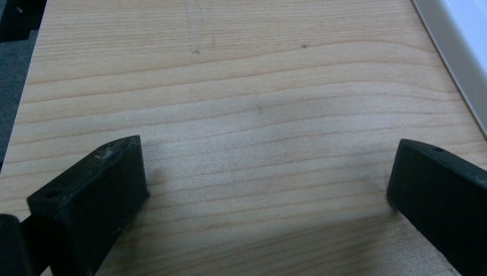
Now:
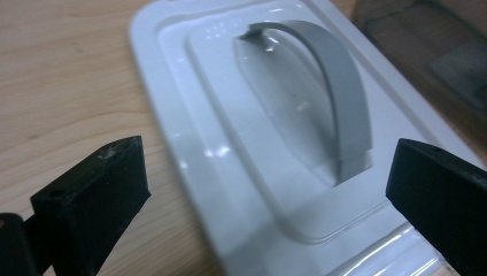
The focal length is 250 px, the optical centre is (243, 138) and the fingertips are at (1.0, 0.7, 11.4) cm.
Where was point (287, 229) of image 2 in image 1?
out of view
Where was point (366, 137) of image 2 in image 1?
out of view
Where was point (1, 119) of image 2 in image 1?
[271, 20]
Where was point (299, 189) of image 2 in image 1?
out of view
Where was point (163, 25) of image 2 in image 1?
out of view
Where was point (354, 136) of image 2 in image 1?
out of view
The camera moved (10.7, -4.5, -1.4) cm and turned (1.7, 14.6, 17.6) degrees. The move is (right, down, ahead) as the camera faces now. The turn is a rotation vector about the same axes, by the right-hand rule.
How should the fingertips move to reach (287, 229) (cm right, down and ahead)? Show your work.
Same point in image 1: out of view, so can't triangulate
Depth ~ 13.6 cm
Right of the camera = (x - centre x) * depth / focal length = (287 - 243) * 13.6 / 250 = 2.4 cm
Down from the camera = (y - centre y) * depth / focal length = (229 - 138) * 13.6 / 250 = 5.0 cm
Offset = (right, down, depth) - fingertips = (2.4, 5.0, 13.6) - (1.0, 0.7, 11.4) = (1.4, 4.3, 2.2) cm
Between the fingers? no
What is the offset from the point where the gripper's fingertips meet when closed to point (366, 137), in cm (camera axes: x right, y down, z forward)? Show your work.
Same point in image 1: out of view, so can't triangulate
Depth ~ 13.7 cm
Right of the camera = (x - centre x) * depth / focal length = (366 - 243) * 13.7 / 250 = 6.7 cm
Down from the camera = (y - centre y) * depth / focal length = (137 - 138) * 13.7 / 250 = -0.1 cm
Offset = (right, down, depth) - fingertips = (6.7, -0.1, 13.7) - (1.0, 0.7, 11.4) = (5.7, -0.8, 2.3) cm
Between the fingers? no
